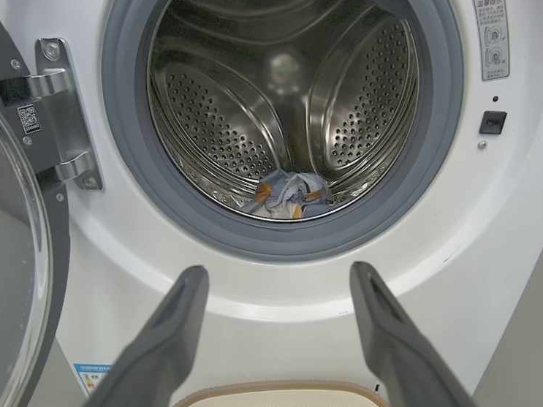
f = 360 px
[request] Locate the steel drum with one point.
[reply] (283, 73)
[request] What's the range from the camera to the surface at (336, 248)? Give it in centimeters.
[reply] 42.6 cm
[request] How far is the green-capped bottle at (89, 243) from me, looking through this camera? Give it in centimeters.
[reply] I can't find the green-capped bottle in this picture.
